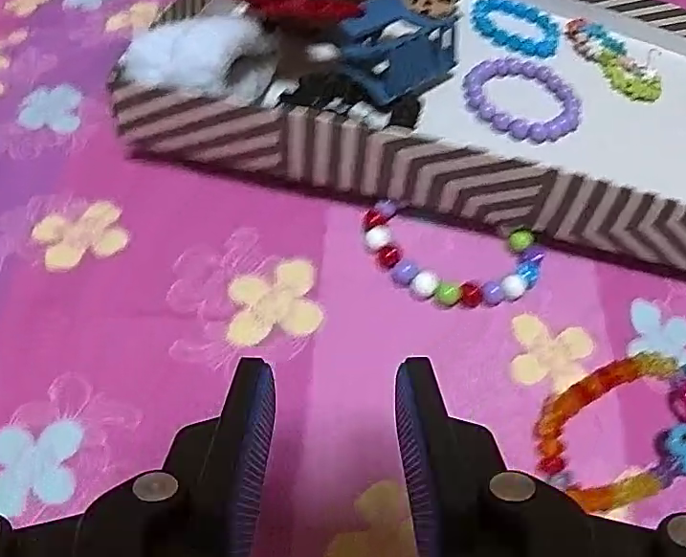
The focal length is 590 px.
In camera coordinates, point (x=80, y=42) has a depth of 12.2 inches.
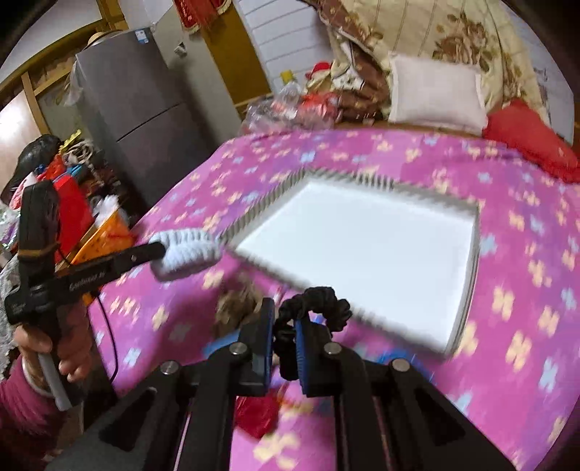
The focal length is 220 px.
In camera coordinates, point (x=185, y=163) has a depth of 50.8 inches.
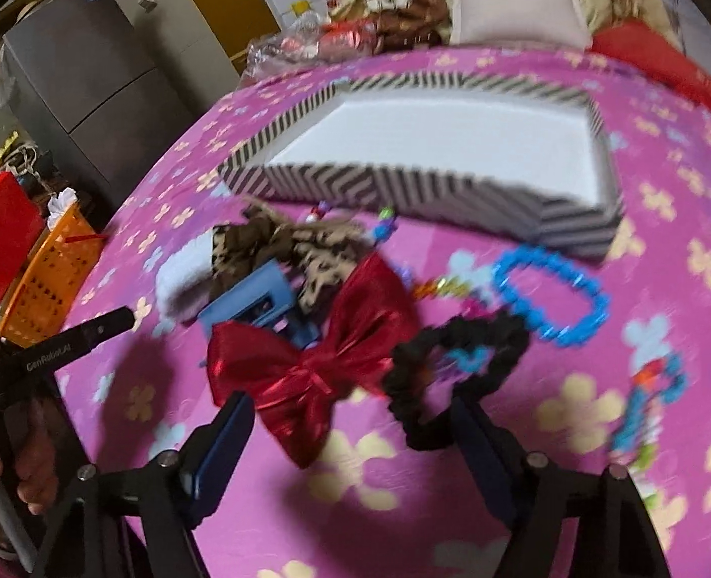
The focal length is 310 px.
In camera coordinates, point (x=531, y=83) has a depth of 9.3 inches.
